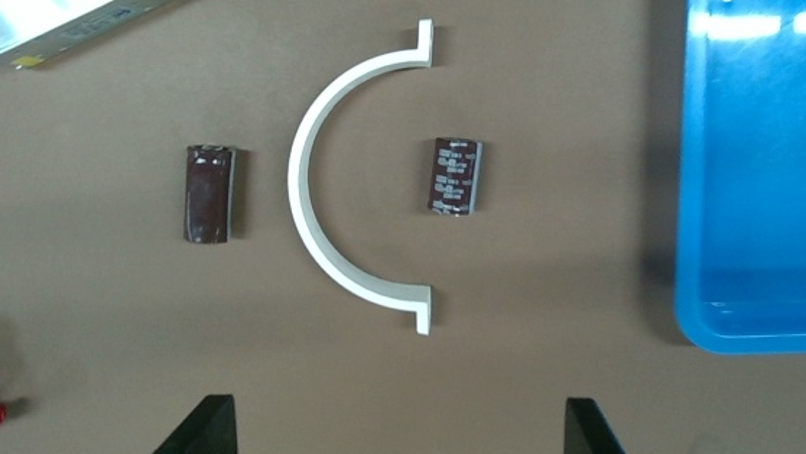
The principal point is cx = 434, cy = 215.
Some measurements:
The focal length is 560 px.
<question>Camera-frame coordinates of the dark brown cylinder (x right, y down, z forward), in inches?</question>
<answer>(-5.7, -0.6, 14.1)</answer>
